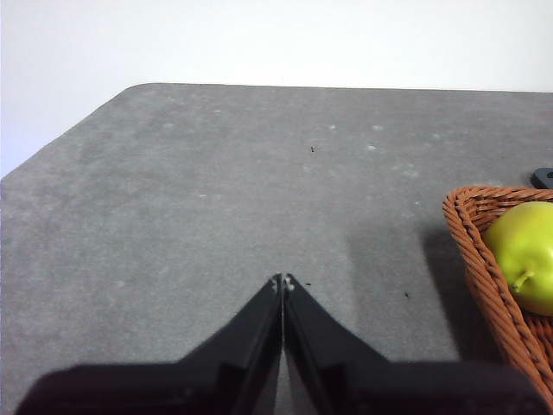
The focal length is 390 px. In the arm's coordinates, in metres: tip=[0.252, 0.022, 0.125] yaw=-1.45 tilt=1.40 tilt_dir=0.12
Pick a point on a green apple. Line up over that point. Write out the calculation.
Green apple: at (526, 255)
Spot straight below the gripper: below the picture
Gap right in the picture ≈ 0.142 m
Gap up in the picture ≈ 0.082 m
Picture right, in the arm's axes = (cos(yaw), sin(yaw)) = (cos(-1.45), sin(-1.45)) = (0.121, -0.993)
Picture up, in the arm's axes = (-sin(yaw), cos(yaw)) = (0.993, 0.121)
Move = gap right × picture right + gap up × picture up = 0.142 × (0.121, -0.993) + 0.082 × (0.993, 0.121) = (0.099, -0.131) m
New position = tip + move = (0.252, 0.022) + (0.099, -0.131) = (0.351, -0.109) m
Length of the move = √(0.099² + (-0.131)²) = 0.164 m
Already lined up (within 0.02 m)? 0.164 ≥ 0.02, so no
